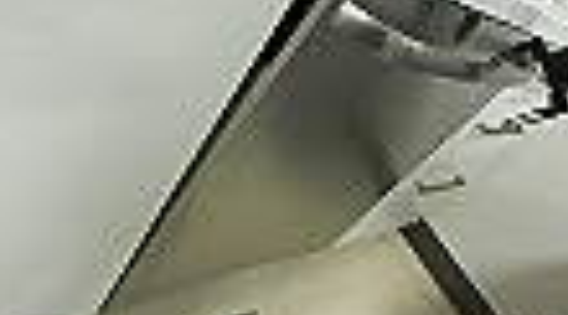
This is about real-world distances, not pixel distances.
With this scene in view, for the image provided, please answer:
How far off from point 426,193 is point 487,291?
0.39 m

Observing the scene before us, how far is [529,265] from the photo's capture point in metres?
1.28

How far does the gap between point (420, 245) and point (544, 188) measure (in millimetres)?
451

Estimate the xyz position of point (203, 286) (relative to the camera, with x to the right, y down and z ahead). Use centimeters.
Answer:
(-18.5, 30.3, 113.7)

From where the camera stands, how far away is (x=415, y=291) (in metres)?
1.52

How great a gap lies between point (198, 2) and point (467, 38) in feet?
1.31

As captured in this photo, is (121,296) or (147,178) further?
(121,296)

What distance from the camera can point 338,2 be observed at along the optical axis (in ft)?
1.48

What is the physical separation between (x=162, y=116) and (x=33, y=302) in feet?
1.41

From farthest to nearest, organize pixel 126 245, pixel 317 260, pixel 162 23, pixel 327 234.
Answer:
pixel 317 260 > pixel 327 234 > pixel 126 245 > pixel 162 23

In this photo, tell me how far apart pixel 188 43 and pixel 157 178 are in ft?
0.73

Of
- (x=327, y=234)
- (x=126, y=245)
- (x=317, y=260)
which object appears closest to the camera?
(x=126, y=245)

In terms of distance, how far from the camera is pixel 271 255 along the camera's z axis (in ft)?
3.43

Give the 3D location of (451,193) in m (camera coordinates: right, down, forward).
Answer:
(0.521, 0.112, 1.424)

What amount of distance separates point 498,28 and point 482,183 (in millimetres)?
805

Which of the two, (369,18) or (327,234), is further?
(327,234)

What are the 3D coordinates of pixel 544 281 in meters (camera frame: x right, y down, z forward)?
(0.719, 0.342, 1.258)

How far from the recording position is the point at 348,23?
474 millimetres

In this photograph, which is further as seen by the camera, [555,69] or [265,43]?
[555,69]

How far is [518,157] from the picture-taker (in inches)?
50.10

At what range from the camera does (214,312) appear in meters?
1.11

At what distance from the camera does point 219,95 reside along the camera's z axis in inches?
20.45

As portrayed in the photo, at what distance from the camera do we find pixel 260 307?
1.18m
